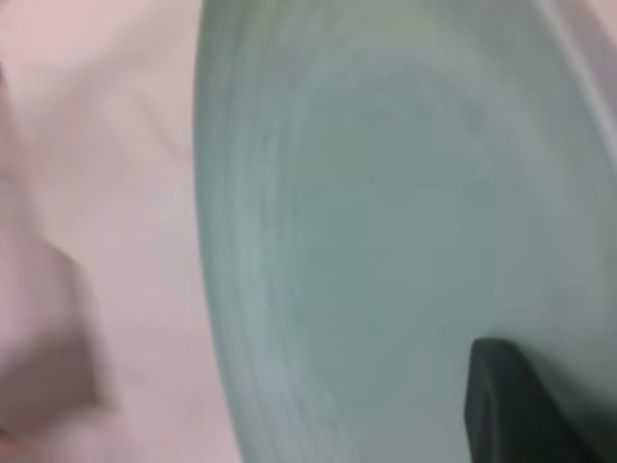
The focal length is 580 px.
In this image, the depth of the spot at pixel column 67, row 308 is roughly 18.5 inches.
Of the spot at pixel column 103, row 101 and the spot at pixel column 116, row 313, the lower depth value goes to the spot at pixel column 116, row 313.
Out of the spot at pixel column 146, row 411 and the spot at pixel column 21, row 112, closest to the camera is the spot at pixel column 146, row 411.
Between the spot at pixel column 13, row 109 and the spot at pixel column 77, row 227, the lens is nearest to the spot at pixel column 77, row 227.
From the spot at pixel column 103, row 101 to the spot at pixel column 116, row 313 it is 8.6 inches.
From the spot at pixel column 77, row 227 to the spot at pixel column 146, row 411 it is 7.1 inches.
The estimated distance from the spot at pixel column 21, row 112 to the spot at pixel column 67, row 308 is 9.6 inches.
